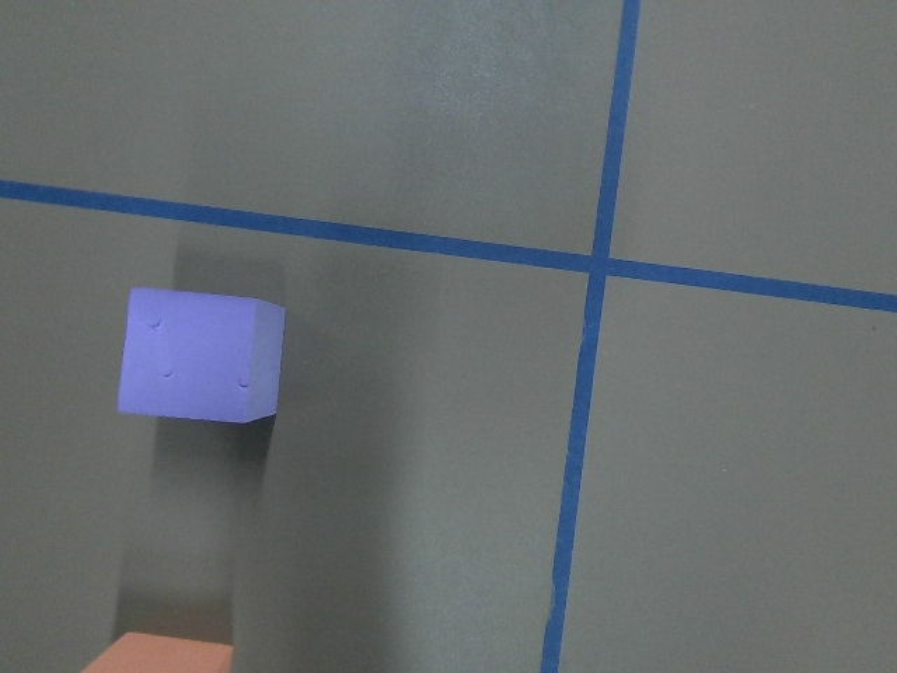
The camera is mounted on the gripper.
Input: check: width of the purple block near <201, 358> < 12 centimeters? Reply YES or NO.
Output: YES
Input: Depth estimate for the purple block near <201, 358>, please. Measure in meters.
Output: 0.307 meters
